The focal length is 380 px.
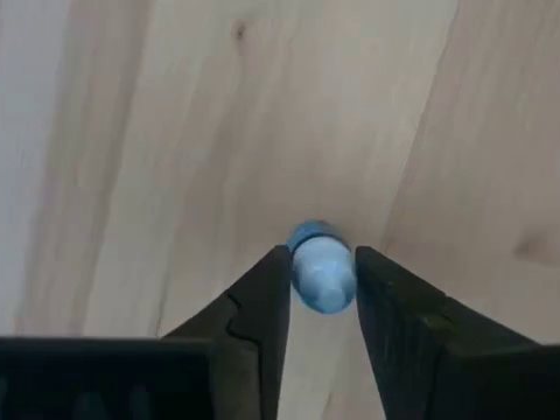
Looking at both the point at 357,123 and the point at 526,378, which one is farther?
the point at 357,123

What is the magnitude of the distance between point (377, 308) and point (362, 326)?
1.4 cm

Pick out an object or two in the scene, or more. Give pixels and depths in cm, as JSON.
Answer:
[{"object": "small blue-capped bottle", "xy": [320, 280], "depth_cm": 9.5}]

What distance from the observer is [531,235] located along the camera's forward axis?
127 mm

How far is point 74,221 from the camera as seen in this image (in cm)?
12.8

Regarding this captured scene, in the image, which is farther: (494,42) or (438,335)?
(494,42)

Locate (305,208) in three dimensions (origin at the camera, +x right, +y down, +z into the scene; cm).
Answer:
(0.8, -0.1, 12.6)

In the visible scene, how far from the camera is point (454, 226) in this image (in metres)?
0.127

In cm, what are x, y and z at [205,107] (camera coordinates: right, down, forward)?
(-2.4, -3.3, 12.3)

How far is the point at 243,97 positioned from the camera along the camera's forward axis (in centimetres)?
12.2

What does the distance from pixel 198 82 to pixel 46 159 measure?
2.25 inches

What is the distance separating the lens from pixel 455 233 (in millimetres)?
127

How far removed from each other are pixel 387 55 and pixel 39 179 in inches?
4.79

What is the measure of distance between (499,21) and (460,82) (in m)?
0.022

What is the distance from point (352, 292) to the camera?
0.097m

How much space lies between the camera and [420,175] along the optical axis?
12.5 centimetres

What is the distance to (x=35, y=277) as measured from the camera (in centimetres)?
13.0
